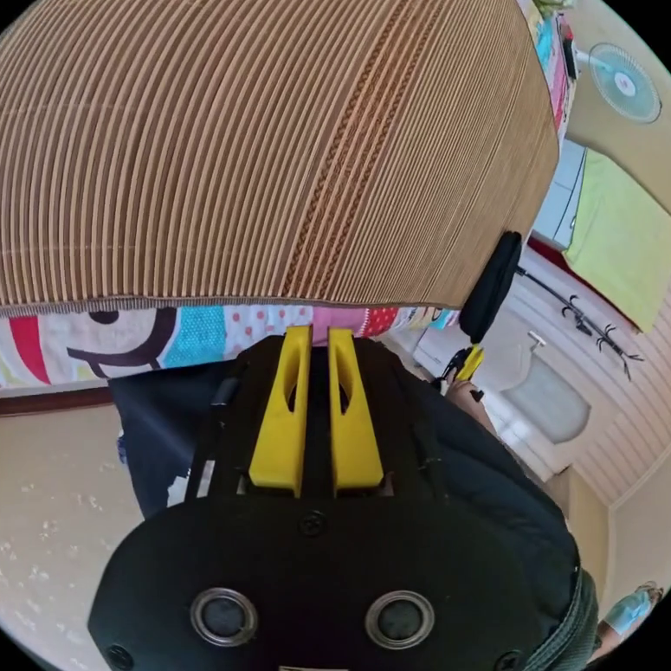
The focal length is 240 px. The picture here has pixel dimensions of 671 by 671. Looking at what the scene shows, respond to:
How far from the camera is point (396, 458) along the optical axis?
6.6 cm

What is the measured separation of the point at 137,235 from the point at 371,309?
274 mm

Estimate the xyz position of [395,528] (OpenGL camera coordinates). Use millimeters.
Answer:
(15, -45, -46)

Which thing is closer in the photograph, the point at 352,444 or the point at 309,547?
the point at 309,547

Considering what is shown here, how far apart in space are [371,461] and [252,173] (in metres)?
0.176

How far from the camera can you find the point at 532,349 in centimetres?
154.5

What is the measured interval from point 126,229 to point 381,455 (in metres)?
0.172

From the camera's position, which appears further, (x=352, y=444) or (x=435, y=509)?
(x=352, y=444)

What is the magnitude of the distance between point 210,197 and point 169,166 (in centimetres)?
3.5

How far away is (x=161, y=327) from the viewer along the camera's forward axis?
148mm

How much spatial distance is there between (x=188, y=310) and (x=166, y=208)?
76 millimetres

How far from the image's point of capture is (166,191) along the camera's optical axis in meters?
0.108

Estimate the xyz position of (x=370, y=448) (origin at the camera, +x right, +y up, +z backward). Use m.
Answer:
(0.011, -0.034, -0.069)

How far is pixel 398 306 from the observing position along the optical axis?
380mm

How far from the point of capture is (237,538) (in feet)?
0.134

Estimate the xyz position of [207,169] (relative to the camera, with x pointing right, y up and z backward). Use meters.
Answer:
(-0.078, 0.103, -0.117)

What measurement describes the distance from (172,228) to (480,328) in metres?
0.733

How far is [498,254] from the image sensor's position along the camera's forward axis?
1.764 feet

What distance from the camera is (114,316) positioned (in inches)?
4.77

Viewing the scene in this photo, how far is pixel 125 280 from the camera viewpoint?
0.384 feet
